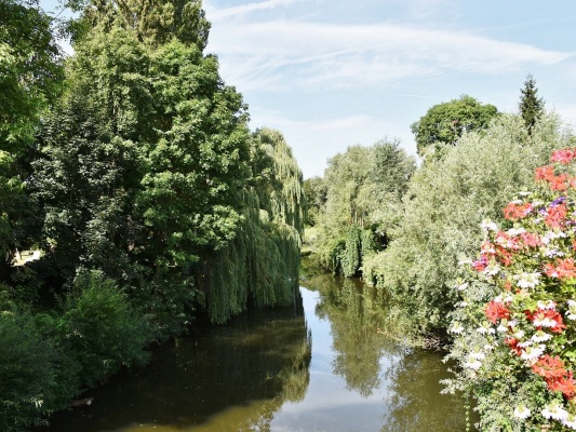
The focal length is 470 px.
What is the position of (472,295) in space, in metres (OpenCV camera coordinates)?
(4.06, 1.74, 10.41)

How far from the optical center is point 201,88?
1745 cm

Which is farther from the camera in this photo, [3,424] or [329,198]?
[329,198]

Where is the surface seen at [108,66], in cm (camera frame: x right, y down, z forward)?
(-599, -500, 1588)

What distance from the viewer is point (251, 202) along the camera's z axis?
20.5 meters

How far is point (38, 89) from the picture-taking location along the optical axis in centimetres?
943

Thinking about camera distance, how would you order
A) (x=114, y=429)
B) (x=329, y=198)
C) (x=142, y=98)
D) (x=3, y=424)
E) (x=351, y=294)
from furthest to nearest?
(x=329, y=198)
(x=351, y=294)
(x=142, y=98)
(x=114, y=429)
(x=3, y=424)

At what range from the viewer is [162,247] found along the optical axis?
1744cm

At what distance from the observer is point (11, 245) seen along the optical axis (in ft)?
46.5

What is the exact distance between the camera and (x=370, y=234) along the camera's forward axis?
1145 inches

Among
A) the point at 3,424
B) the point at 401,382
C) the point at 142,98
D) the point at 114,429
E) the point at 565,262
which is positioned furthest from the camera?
the point at 142,98

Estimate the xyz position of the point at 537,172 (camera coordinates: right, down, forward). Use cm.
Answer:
(292, -51, 554)

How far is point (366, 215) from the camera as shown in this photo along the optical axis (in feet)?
102

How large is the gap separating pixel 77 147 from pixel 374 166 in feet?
91.1

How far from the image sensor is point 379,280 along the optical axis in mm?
24421

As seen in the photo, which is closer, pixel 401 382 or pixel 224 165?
pixel 401 382

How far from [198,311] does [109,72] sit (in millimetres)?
10318

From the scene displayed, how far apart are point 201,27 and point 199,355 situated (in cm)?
1432

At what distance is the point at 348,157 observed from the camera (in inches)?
1596

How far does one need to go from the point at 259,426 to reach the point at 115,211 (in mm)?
7478

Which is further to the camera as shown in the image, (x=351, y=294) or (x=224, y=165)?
(x=351, y=294)

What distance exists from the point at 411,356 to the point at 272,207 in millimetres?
10408

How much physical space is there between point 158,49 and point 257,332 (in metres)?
12.1
